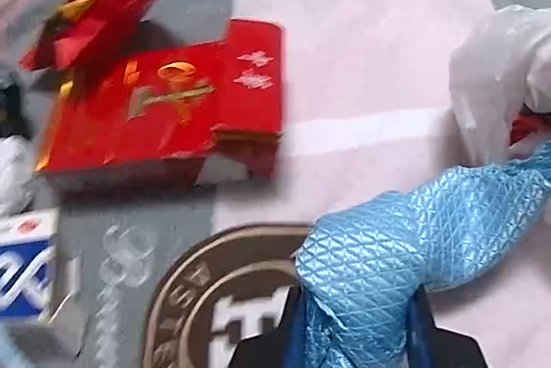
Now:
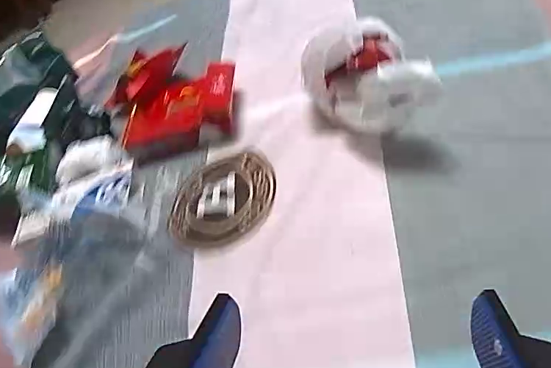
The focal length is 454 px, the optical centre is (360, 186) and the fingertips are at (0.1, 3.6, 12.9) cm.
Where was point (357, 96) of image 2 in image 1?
out of view
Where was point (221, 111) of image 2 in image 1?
[263, 130]
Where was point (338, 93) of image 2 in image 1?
[531, 156]
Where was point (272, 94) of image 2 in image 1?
[348, 104]
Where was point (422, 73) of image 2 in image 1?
out of view
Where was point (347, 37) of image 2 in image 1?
out of view
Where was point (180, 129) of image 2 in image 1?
[166, 152]
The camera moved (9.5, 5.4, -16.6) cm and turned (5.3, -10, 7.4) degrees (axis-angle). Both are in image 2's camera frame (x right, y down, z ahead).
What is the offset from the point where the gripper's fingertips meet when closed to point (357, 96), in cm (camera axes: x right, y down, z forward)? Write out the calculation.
Match in image 1: out of view, so can't triangulate
Depth ≈ 27.8 cm
Right of the camera = (x - centre x) * depth / focal length = (357 - 360) * 27.8 / 454 = -0.2 cm
Down from the camera = (y - centre y) * depth / focal length = (96 - 186) * 27.8 / 454 = -5.5 cm
Offset = (right, down, depth) - fingertips = (-0.2, -5.5, 27.8) - (0.1, 3.6, 12.9) = (-0.3, -9.1, 14.9) cm
If I closed now, would that point be between the fingertips? no
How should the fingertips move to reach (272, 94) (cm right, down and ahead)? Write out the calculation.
Match in image 1: (348, 104)
Lens distortion: small
Corrected for the turn = (348, 104) rotated by (-5.3, 10, -7.4) degrees = (419, 143)
Shift in x = 419 - 272 = 147 px
Pixels from centre = 419 - 360 = 59 px
Depth = (focal length * move right - pixels from centre * move ahead) / shift = (454 * 9.5 - 59 * (-16.6)) / 147 = (4313 - (-979.4)) / 147 = 5292.4 / 147 = 36.0 cm
Right of the camera ≈ -7.2 cm
Down from the camera ≈ -7.5 cm
Offset = (right, down, depth) - fingertips = (-7.2, -7.5, 36.0) - (0.1, 3.6, 12.9) = (-7.3, -11.1, 23.1) cm
If I closed now, would that point be between the fingertips? no
